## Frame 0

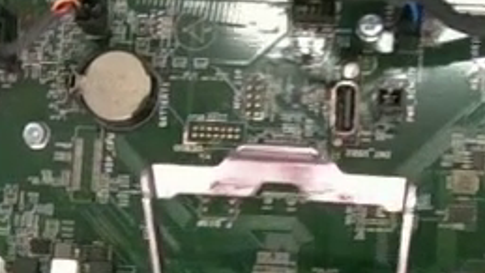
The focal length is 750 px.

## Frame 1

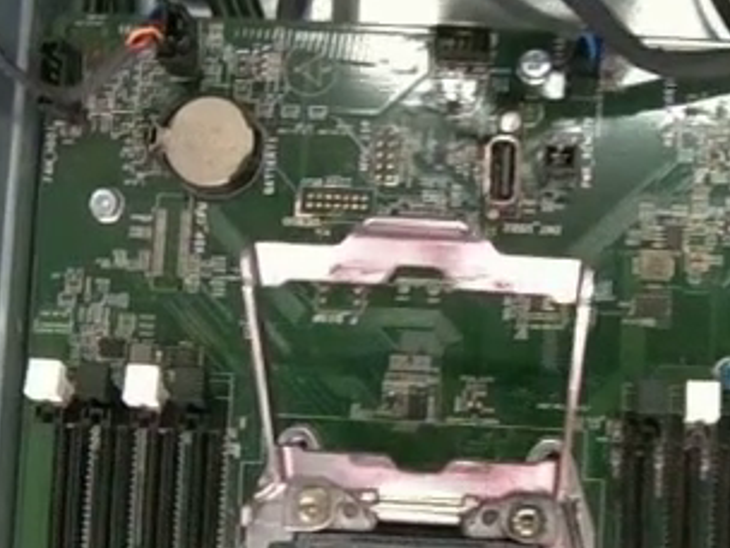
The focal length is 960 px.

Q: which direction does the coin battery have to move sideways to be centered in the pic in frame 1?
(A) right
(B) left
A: A
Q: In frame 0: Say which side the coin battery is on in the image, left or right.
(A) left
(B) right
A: A
